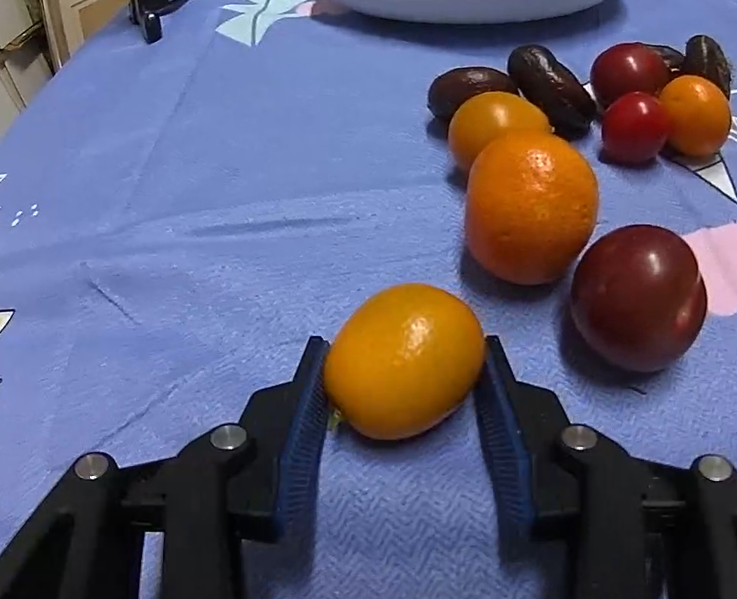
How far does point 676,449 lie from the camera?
103 mm

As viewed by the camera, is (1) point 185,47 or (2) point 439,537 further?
(1) point 185,47

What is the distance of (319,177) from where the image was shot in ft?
0.635

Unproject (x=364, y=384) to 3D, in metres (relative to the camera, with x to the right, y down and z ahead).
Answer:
(-0.001, 0.019, 0.103)

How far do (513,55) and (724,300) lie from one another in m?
0.136

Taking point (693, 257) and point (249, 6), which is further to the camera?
point (249, 6)

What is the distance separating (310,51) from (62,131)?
0.199 metres

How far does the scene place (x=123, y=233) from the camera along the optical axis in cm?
19.2

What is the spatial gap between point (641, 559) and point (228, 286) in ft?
0.495

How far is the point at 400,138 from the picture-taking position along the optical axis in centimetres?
20.1

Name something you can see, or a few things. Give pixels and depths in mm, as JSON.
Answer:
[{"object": "dark red plum", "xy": [637, 296], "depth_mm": 100}, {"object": "small orange kumquat", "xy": [403, 360], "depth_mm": 102}]

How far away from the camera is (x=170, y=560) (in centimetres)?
5.2

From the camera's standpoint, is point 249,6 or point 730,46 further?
point 249,6

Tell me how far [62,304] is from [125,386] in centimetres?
6.1

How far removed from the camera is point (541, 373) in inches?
4.99

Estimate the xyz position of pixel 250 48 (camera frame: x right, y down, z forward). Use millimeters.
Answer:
(-89, -177, 293)

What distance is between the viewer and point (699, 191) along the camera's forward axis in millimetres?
154

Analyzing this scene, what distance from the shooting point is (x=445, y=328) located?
0.347ft
